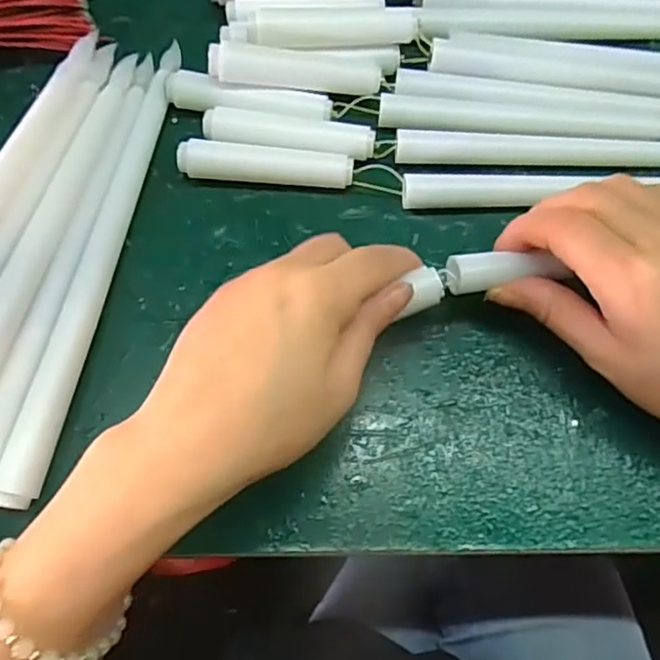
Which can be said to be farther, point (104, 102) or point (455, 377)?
point (104, 102)

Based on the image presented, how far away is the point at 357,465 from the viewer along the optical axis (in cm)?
27.3

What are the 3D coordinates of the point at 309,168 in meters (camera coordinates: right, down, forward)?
(-0.010, -0.082, 0.310)

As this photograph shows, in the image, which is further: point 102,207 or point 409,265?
point 102,207

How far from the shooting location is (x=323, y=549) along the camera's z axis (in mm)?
262

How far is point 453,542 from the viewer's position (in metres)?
0.260

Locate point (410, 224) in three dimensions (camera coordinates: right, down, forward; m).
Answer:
(0.041, -0.053, 0.310)

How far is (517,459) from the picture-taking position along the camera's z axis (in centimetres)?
27.2

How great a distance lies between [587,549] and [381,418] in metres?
0.103

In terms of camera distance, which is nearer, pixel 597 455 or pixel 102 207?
pixel 597 455

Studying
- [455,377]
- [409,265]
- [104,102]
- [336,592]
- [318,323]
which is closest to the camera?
[318,323]

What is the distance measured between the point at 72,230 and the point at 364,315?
156mm

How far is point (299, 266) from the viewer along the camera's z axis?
0.228 meters

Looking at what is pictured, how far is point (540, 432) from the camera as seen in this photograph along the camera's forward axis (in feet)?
0.903

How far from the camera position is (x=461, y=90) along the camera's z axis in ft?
1.071

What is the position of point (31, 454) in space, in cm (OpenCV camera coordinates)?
(-13.1, 5.5, 26.8)

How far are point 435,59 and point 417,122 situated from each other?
3.5 centimetres

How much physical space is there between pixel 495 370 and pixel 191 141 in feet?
0.613

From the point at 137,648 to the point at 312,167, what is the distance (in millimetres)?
902

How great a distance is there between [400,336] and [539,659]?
0.279 meters

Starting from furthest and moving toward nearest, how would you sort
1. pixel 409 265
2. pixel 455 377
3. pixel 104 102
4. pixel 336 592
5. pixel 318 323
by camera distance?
pixel 336 592 > pixel 104 102 > pixel 455 377 > pixel 409 265 > pixel 318 323

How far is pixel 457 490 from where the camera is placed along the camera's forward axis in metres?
0.268

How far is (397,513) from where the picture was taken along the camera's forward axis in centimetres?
26.5
